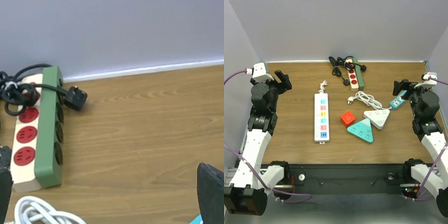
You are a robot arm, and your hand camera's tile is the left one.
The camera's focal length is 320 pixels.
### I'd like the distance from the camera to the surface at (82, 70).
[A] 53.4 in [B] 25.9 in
B

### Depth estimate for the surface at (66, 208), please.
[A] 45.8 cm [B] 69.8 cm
A

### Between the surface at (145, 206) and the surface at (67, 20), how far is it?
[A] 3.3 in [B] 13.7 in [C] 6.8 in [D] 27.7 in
B

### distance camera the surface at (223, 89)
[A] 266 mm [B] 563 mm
B

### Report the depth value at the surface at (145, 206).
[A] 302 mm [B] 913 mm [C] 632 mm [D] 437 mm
D

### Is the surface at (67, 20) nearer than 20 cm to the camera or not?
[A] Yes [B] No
B

